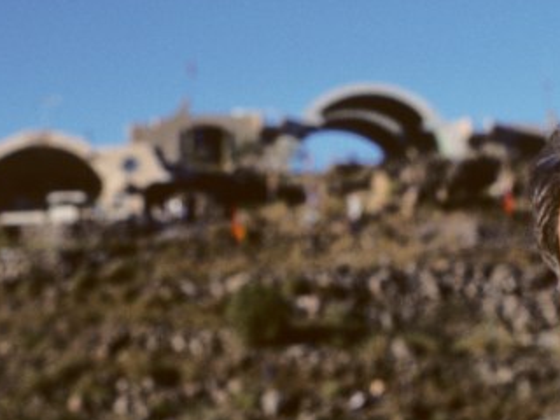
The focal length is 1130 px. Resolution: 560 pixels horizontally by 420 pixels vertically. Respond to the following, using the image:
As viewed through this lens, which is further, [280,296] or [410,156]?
[410,156]

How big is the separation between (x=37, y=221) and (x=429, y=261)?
12926mm

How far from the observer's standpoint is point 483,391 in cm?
2369

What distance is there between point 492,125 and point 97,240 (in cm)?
1668

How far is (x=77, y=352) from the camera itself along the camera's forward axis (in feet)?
85.2

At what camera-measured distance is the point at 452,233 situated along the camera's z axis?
3354cm

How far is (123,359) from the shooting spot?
2541 cm

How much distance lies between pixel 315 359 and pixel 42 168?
21945 millimetres

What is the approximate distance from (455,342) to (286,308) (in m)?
4.09

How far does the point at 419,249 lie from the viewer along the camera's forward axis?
3234 centimetres

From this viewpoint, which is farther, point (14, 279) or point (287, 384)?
point (14, 279)

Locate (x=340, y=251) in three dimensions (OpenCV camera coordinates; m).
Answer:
(1.75, 1.20, 32.68)

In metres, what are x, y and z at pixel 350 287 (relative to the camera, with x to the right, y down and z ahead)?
(1.81, 2.00, 28.83)

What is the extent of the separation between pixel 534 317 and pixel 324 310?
527 centimetres

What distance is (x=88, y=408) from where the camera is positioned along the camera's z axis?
77.0ft

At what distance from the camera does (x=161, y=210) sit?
40122 millimetres

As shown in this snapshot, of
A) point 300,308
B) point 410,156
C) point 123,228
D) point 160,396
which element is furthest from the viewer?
point 410,156

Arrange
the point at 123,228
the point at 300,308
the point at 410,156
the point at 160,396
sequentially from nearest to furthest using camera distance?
the point at 160,396
the point at 300,308
the point at 123,228
the point at 410,156

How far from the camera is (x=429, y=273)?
97.7ft

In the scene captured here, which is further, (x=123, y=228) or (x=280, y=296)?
(x=123, y=228)

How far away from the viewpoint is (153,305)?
2845 cm

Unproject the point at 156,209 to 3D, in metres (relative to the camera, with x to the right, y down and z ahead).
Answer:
(-4.46, -0.02, 40.75)

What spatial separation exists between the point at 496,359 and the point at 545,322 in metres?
3.22
